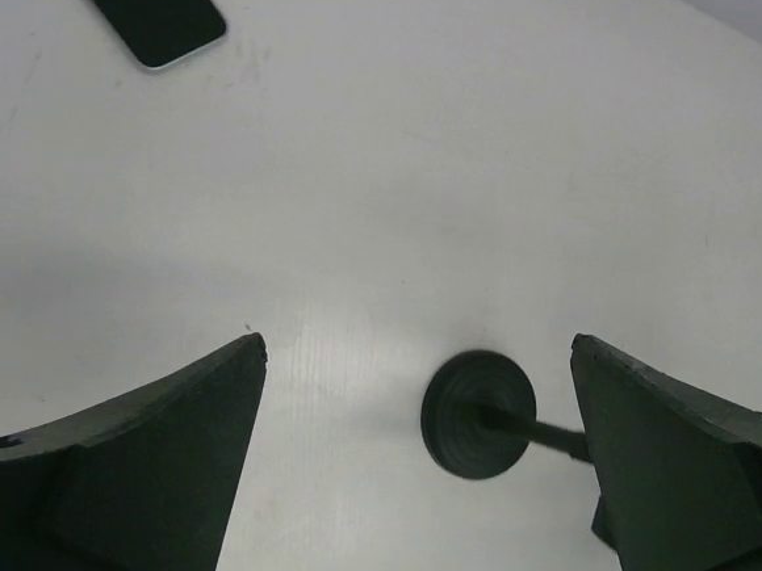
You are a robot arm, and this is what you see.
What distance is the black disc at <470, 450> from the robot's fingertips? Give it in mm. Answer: The black disc at <470, 450> sits 308 mm from the gripper's fingertips.
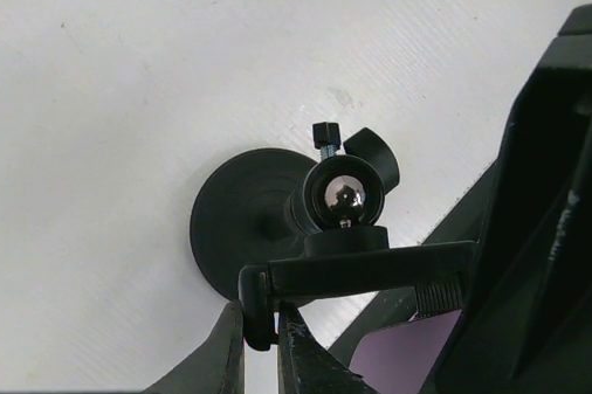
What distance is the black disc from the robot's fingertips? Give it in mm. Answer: The black disc sits 166 mm from the gripper's fingertips.
